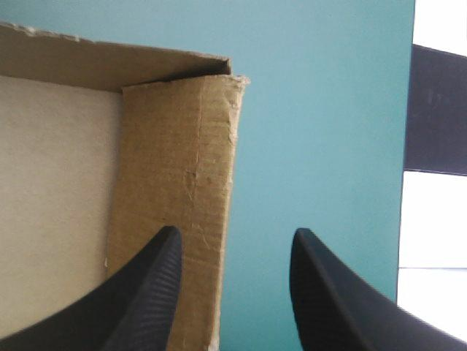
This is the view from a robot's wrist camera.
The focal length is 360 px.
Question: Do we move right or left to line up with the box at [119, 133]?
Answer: Easy: left.

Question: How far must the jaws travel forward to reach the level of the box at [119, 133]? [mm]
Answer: Roughly 147 millimeters ahead of the tips.

